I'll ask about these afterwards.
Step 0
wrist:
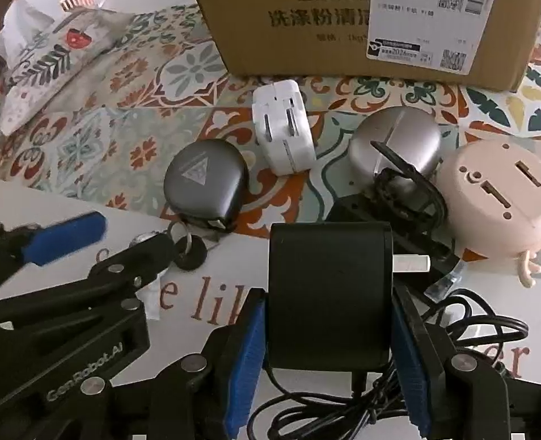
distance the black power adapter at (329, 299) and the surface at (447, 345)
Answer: roughly 4.2 centimetres
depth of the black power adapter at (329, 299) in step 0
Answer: roughly 11.2 centimetres
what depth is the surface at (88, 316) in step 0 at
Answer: roughly 10.2 centimetres
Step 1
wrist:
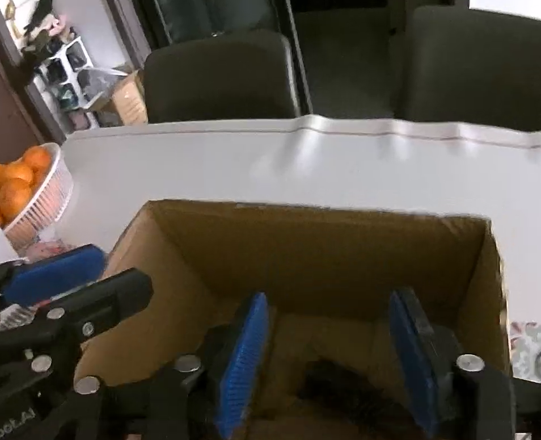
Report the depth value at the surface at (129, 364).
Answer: roughly 23.0 centimetres
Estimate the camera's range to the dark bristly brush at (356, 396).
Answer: roughly 24.7 centimetres
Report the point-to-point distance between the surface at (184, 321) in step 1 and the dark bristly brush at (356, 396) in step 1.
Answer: roughly 16.1 centimetres
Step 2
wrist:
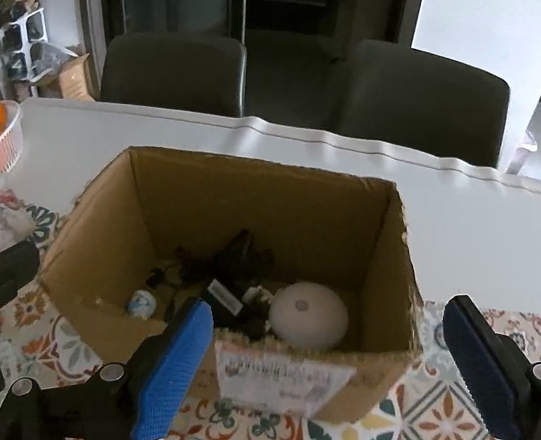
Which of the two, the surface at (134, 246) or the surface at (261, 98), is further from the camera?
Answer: the surface at (261, 98)
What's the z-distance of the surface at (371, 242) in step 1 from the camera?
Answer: roughly 20.7 centimetres
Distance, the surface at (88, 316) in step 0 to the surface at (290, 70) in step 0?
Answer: roughly 22.5 centimetres
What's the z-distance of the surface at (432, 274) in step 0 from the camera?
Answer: roughly 14.3 centimetres
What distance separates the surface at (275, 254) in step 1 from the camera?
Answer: roughly 24.9 centimetres
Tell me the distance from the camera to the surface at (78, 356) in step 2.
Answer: roughly 30.8 centimetres
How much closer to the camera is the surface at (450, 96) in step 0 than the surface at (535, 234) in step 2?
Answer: 20.2 centimetres
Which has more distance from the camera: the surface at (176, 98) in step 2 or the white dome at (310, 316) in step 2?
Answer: the surface at (176, 98) in step 2
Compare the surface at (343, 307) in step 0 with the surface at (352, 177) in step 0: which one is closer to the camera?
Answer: the surface at (343, 307) in step 0
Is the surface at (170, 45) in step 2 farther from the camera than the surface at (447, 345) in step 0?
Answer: yep
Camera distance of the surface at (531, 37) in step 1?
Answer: roughly 43.0 centimetres
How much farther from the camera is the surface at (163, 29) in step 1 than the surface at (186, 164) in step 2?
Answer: 124.9 centimetres
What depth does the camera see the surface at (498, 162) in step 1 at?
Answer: roughly 37.9 centimetres
